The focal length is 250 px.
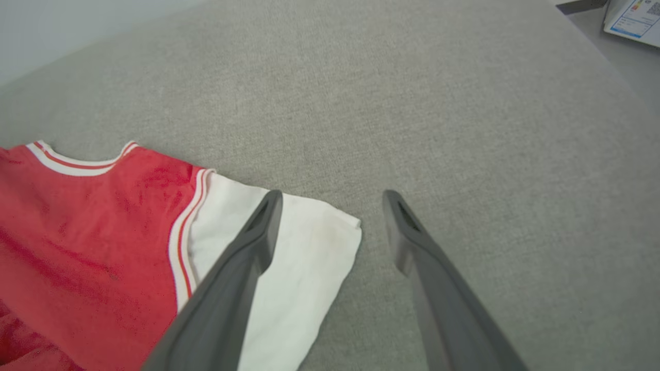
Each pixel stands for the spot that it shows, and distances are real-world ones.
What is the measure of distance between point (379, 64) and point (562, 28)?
0.564ft

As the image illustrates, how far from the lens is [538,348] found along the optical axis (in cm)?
12.9

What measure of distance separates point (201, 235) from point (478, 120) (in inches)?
8.58

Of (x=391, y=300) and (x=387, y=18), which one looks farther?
(x=387, y=18)

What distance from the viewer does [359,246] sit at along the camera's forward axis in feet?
0.54

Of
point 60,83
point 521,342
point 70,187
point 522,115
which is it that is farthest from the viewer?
point 60,83

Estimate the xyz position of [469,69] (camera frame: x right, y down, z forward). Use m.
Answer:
(0.118, -0.095, 0.207)

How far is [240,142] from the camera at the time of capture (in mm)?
208

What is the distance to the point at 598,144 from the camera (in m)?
0.17

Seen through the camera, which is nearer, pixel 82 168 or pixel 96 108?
pixel 82 168

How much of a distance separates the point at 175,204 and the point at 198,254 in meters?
0.04

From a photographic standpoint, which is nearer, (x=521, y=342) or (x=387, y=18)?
(x=521, y=342)

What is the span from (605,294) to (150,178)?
307mm

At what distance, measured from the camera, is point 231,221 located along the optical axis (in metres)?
0.17

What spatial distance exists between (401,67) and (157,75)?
0.25 meters

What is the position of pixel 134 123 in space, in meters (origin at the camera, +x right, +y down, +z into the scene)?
(-0.189, -0.058, 0.239)

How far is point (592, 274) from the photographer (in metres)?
0.14

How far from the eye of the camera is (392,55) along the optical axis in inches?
8.84

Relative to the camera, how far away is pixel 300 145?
0.652 ft

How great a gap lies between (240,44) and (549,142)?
0.29m

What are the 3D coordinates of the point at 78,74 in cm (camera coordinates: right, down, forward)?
(-32.5, -14.1, 30.8)

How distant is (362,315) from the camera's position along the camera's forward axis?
15.1 centimetres

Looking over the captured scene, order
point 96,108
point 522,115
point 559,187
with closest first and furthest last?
point 559,187
point 522,115
point 96,108
